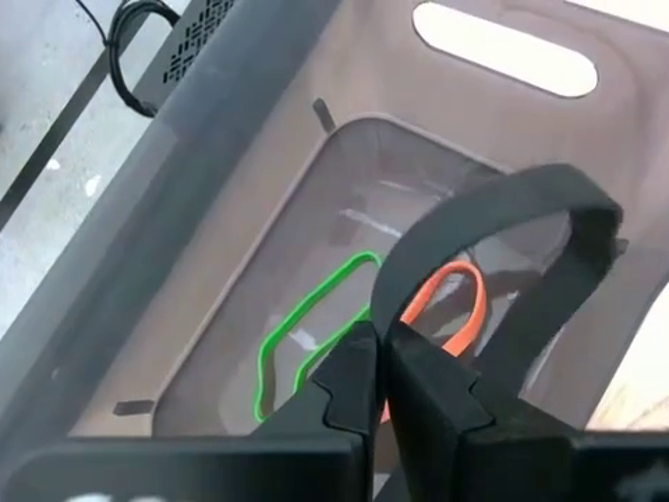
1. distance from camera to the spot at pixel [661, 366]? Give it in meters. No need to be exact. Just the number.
0.16
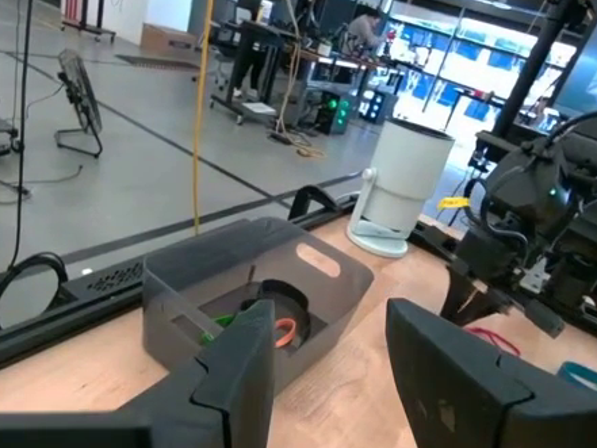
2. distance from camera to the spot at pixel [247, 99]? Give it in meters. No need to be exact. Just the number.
5.06
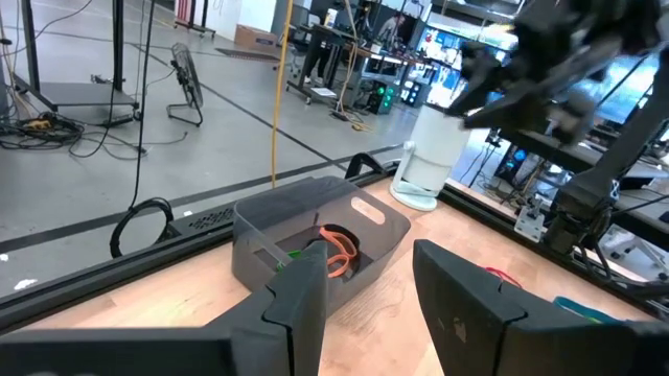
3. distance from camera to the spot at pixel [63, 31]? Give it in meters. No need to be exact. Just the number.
3.75
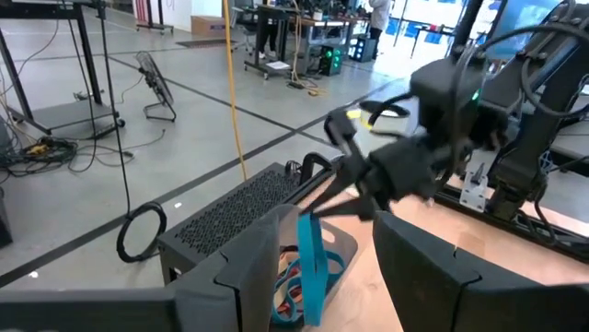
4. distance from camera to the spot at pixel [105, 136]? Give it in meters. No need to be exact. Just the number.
2.41
